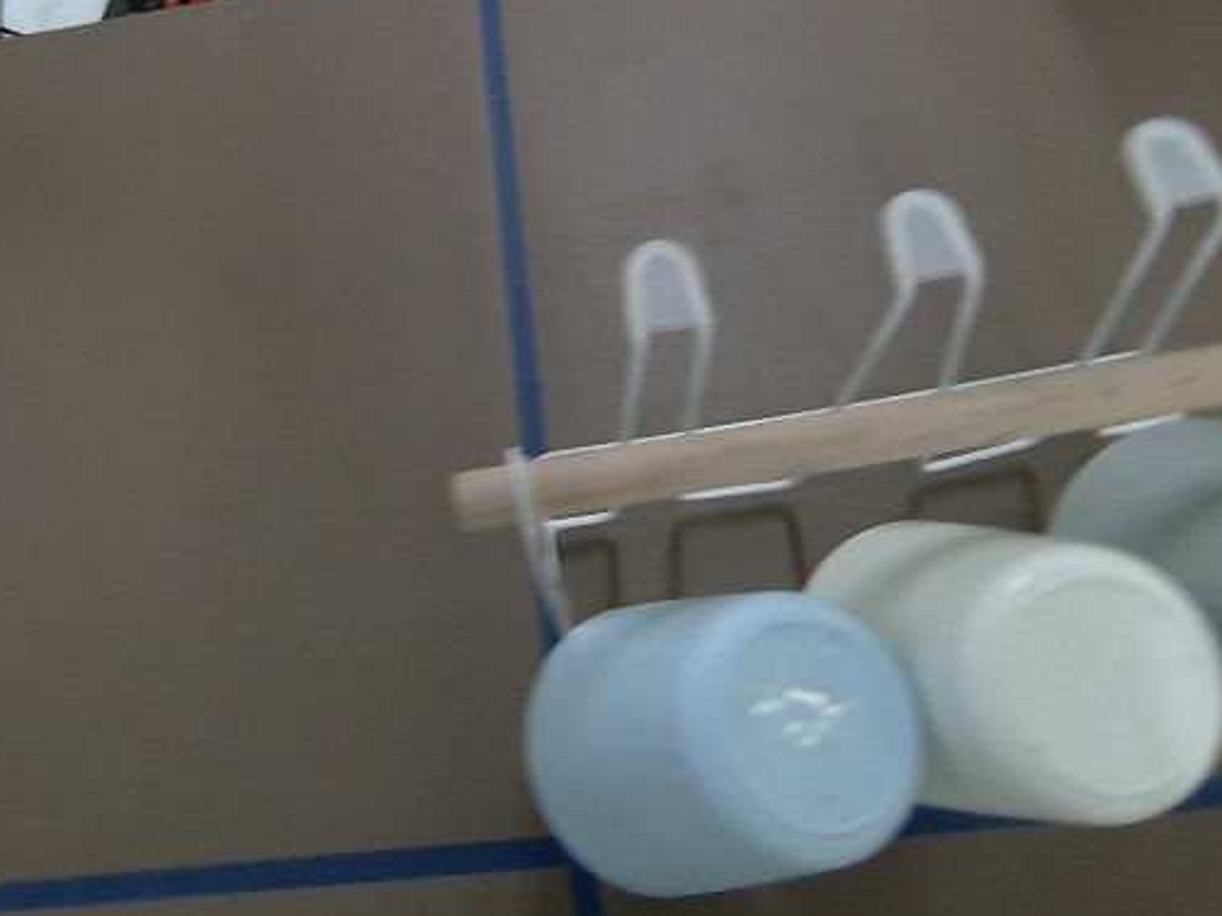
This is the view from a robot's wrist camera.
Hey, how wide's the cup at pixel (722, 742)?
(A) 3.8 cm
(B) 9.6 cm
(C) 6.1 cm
(C)
